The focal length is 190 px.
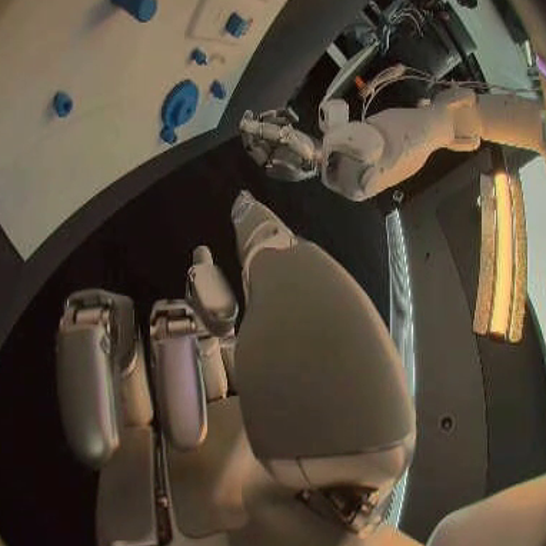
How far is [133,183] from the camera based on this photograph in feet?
0.877

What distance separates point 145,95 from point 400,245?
8.479 feet

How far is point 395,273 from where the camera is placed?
192.7 centimetres

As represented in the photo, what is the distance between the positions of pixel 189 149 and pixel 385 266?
6.959 feet

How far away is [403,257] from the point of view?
1.942 m

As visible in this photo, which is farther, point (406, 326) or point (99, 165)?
point (406, 326)

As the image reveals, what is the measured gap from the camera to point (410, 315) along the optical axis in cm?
150.9

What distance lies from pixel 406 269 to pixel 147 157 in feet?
7.491

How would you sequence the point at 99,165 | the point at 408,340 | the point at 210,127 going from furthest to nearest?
the point at 408,340
the point at 210,127
the point at 99,165

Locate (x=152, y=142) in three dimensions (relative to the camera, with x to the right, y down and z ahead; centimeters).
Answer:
(-17.6, -15.9, 22.8)

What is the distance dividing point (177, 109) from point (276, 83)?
378 mm

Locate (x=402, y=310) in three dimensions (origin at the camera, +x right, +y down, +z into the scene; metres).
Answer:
(1.241, 0.277, 1.607)

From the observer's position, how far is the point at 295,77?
516 mm

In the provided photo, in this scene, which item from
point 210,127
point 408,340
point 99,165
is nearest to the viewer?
point 99,165

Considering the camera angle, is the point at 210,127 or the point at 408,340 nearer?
the point at 210,127

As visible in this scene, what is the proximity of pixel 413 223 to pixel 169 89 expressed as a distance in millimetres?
2690

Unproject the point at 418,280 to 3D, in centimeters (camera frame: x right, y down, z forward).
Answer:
(145.0, 4.9, 162.8)

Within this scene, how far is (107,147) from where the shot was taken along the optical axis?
15.5 cm

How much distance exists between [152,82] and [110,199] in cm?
16.9

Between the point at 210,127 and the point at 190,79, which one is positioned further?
the point at 210,127

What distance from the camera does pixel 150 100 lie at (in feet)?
0.551

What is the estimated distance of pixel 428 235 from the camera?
177.8 centimetres

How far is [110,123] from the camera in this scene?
0.448 ft
